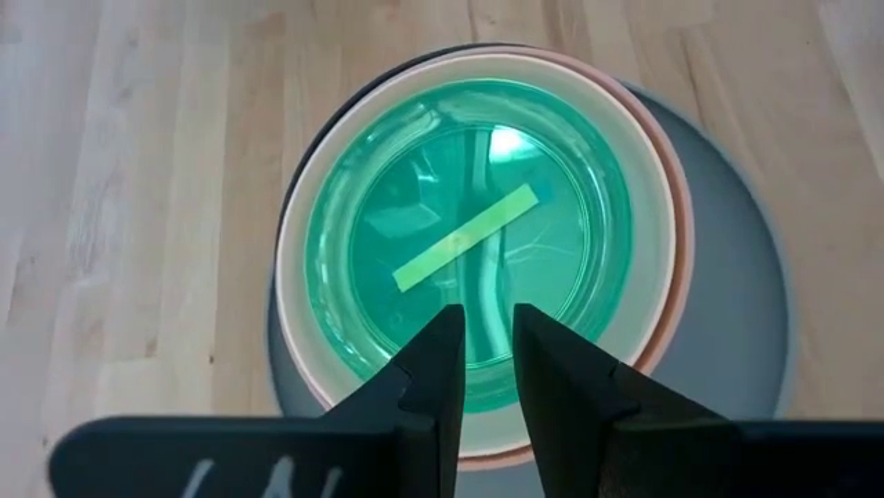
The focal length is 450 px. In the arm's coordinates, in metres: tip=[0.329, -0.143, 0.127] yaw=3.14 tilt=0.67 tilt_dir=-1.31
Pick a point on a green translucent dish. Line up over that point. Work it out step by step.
Green translucent dish: at (471, 215)
Spot straight below the gripper: (518, 364)
Gap right in the picture ≈ -0.016 m
Gap up in the picture ≈ 0.068 m
Picture right, in the arm's axes = (cos(yaw), sin(yaw)) = (cos(3.14), sin(3.14)) = (-1.000, 0.002)
Picture up, in the arm's axes = (-sin(yaw), cos(yaw)) = (-0.002, -1.000)
Move = gap right × picture right + gap up × picture up = -0.016 × (-1.000, 0.002) + 0.068 × (-0.002, -1.000) = (0.016, -0.068) m
Goal = tip + move = (0.329, -0.143) + (0.016, -0.068) = (0.345, -0.211) m
Distance to move = √(0.016² + (-0.068)²) = 0.070 m
Lined up already (within 0.02 m)? 0.070 ≥ 0.02, so no
